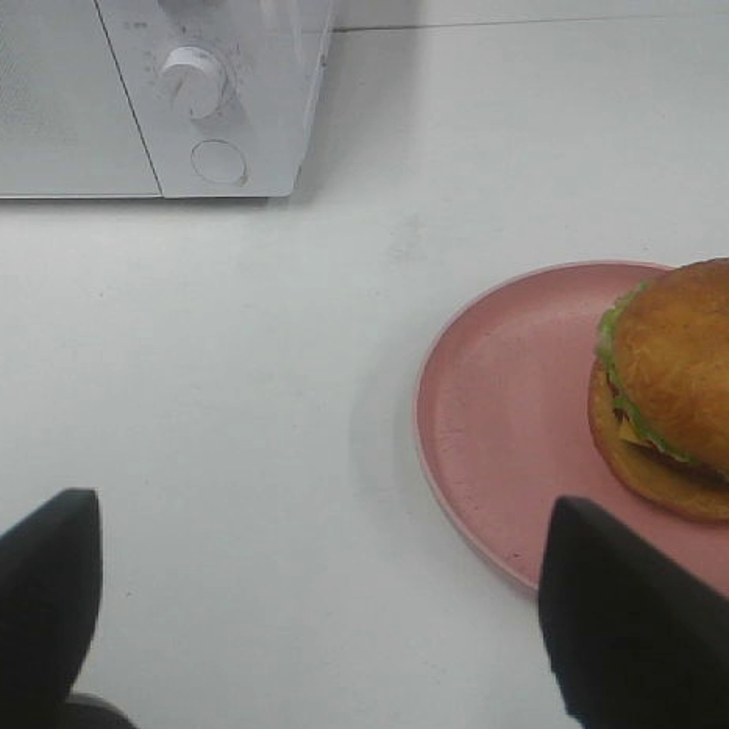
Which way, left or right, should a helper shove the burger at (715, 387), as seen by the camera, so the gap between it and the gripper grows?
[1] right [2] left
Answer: 1
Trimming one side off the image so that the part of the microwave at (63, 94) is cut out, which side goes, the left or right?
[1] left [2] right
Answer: 1
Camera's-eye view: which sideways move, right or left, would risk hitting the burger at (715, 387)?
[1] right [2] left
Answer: 1
